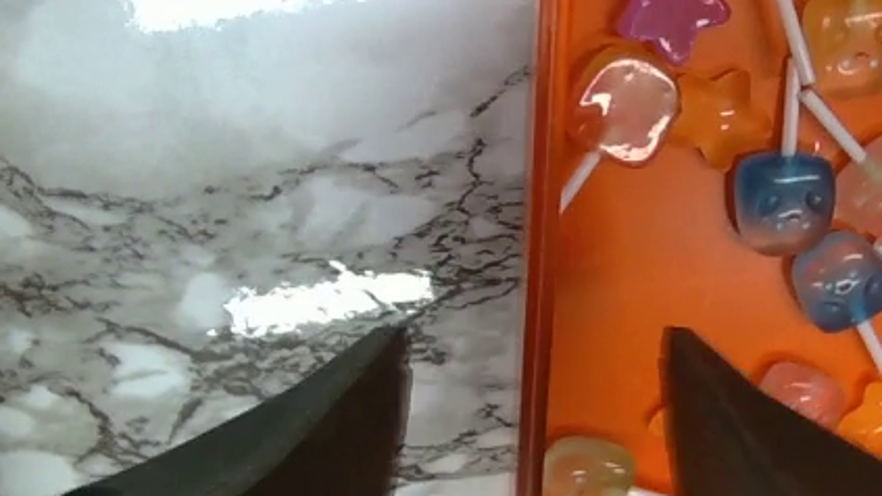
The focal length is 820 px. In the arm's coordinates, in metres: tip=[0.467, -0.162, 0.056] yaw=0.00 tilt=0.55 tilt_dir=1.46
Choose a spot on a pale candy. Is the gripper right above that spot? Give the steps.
Pale candy: pixel (589, 476)
Spot straight below the gripper: (523, 279)
Gap right in the image ≈ 0.014 m
Gap up in the image ≈ -0.049 m
Image right, in the arm's axes = (cos(yaw), sin(yaw)) = (cos(0.00), sin(0.00)) = (1.000, 0.000)
Image up, in the arm's axes = (-sin(yaw), cos(yaw)) = (0.000, 1.000)
Move = gap right × image right + gap up × image up = 0.014 × (1.000, 0.000) + (-0.049) × (0.000, 1.000) = (0.014, -0.049) m
New position = tip + move = (0.467, -0.162) + (0.014, -0.049) = (0.481, -0.211) m
Length of the move = √(0.014² + (-0.049)²) = 0.051 m
Lined up (within 0.02 m)? 0.051 ≥ 0.02, so no
